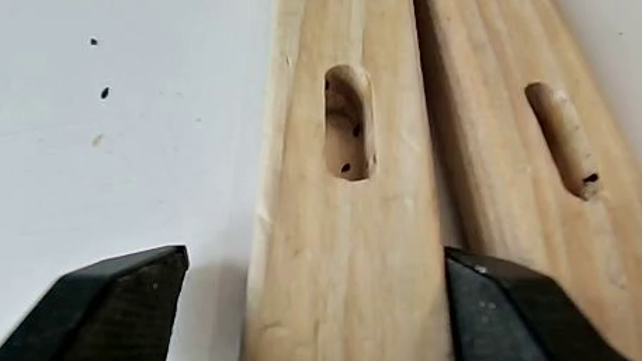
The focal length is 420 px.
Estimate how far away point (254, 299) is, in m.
0.081
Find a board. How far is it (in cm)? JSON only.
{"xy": [554, 198], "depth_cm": 9.2}
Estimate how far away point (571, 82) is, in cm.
10.7
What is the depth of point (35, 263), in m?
0.095
